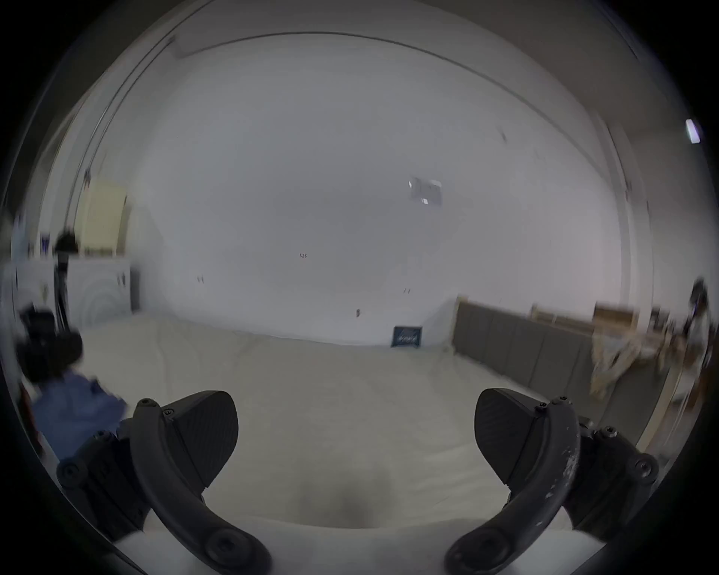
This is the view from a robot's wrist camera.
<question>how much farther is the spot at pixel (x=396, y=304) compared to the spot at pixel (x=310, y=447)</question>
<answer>0.837 m</answer>
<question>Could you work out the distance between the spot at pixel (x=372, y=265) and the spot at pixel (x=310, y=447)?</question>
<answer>0.951 m</answer>
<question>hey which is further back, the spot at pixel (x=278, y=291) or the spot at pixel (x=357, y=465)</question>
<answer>The spot at pixel (x=278, y=291)</answer>
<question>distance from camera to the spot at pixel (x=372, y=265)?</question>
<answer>1.178 m</answer>
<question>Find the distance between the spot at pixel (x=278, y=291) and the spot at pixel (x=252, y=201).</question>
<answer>0.548 m</answer>
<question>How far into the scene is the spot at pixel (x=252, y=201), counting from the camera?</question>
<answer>1.064 m</answer>
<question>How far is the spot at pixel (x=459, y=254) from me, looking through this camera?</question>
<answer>1.243 m</answer>
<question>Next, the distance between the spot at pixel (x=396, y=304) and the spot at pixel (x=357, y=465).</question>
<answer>0.937 m</answer>
